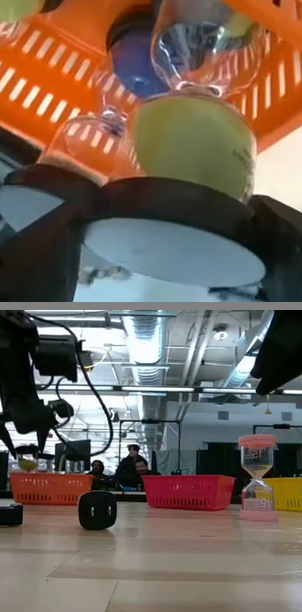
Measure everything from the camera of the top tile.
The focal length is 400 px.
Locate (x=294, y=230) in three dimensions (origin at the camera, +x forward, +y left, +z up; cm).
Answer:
(8.4, -3.0, -1.7)

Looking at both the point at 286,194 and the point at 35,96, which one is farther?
the point at 286,194

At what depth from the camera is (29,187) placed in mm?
134

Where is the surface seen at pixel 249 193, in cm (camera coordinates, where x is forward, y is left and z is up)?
(10.5, -2.6, -1.1)

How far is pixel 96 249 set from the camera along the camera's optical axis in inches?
4.06

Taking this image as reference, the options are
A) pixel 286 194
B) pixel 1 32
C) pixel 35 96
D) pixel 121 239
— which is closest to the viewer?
pixel 121 239

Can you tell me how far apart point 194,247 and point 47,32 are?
0.475 ft

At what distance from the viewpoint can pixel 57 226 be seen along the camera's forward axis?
0.277 ft

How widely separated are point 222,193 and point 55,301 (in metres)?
0.043

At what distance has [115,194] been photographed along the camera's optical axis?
0.093 meters

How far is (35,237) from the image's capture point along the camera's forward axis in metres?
0.078

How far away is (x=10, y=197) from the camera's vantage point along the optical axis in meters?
0.137

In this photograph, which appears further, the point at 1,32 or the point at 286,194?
the point at 286,194

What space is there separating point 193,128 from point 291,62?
0.065 m

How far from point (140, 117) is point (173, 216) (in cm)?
3.3

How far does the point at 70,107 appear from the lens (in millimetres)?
196

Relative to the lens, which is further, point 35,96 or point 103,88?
point 35,96

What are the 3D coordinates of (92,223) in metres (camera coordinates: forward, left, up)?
(0.093, 0.014, -0.017)

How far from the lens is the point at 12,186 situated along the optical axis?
0.134 metres

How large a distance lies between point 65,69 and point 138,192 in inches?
4.89

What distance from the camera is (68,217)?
0.090 m

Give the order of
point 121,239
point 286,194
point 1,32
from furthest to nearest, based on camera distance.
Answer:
point 286,194, point 1,32, point 121,239
